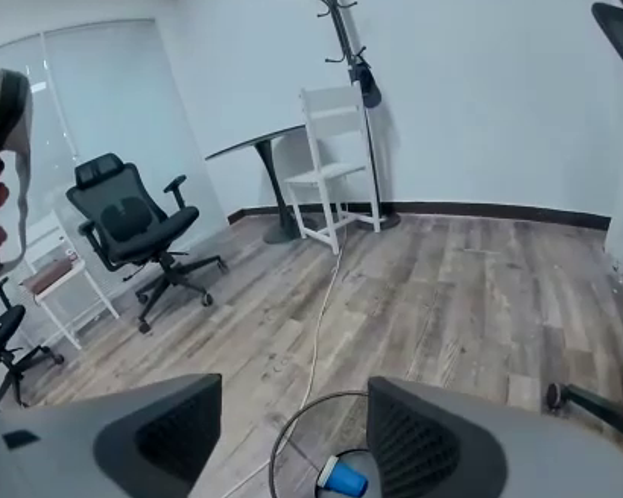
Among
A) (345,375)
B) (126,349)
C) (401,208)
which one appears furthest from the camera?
(401,208)

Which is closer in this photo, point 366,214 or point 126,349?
point 126,349

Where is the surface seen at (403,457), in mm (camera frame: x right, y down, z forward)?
(35, 74, 61)

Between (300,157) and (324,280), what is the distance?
1.147 meters

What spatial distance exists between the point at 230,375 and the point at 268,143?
1422 millimetres

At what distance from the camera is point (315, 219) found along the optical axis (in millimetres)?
1907

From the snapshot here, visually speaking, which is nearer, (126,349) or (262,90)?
(126,349)

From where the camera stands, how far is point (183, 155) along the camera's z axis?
1.985m

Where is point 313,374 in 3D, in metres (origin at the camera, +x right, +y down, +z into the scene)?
(0.012, 0.397, 0.668)

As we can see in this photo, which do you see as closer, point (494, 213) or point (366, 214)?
point (494, 213)

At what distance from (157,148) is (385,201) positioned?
2034 millimetres

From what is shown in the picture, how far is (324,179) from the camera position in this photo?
3.686 ft

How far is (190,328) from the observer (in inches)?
38.76

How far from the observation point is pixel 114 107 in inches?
54.05

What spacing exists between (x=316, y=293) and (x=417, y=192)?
1.026m

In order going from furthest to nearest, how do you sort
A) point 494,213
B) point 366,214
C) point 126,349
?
1. point 366,214
2. point 494,213
3. point 126,349

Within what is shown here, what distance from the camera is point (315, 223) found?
1.814m

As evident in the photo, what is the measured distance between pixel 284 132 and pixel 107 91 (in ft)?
5.557

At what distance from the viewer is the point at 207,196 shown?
7.416ft

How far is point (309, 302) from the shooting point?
39.06 inches

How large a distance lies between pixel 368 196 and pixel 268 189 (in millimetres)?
1043

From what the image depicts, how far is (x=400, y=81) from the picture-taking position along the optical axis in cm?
119.1

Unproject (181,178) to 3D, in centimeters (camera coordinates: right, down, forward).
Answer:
(-73.5, -41.5, 117.2)
